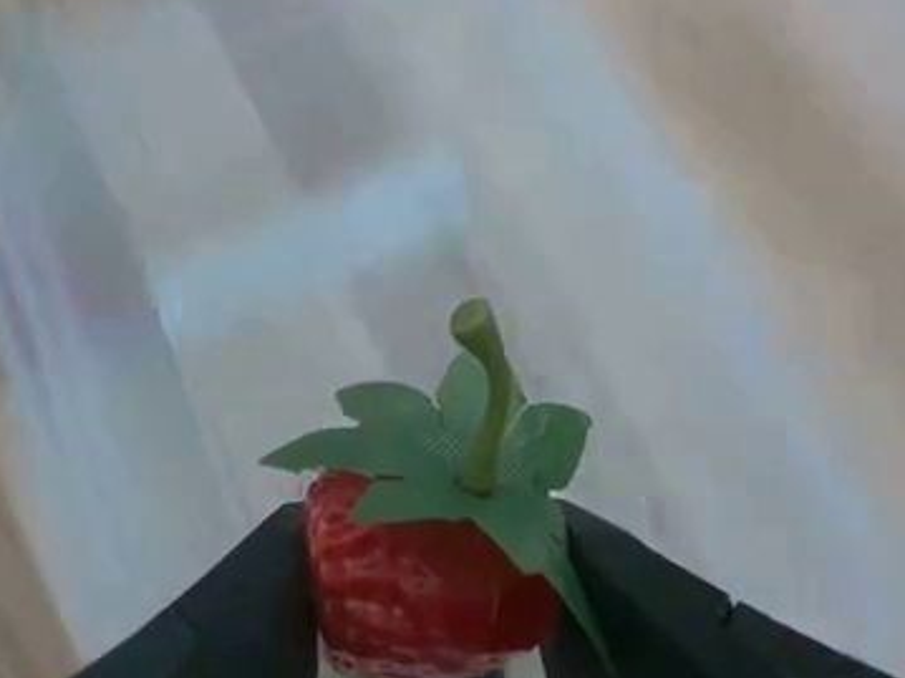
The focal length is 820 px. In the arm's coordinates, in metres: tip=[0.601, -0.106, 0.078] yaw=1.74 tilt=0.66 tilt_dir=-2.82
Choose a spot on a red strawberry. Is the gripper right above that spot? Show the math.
Red strawberry: pixel (419, 593)
Spot straight below the gripper: (423, 530)
Offset right in the picture ~ 0.000 m
Offset up in the picture ~ -0.009 m
Picture right, in the arm's axes = (cos(yaw), sin(yaw)) = (cos(1.74), sin(1.74)) = (-0.168, 0.986)
Picture up, in the arm's axes = (-sin(yaw), cos(yaw)) = (-0.986, -0.168)
Move = offset right * picture right + offset up * picture up = 0.000 * (-0.168, 0.986) + (-0.009) * (-0.986, -0.168) = (0.009, 0.002) m
New position = tip + move = (0.601, -0.106) + (0.009, 0.002) = (0.610, -0.104) m
Distance to move = sqrt(0.009**2 + 0.002**2) = 0.009 m
Lined up (within 0.02 m)? 0.009 < 0.02, so yes
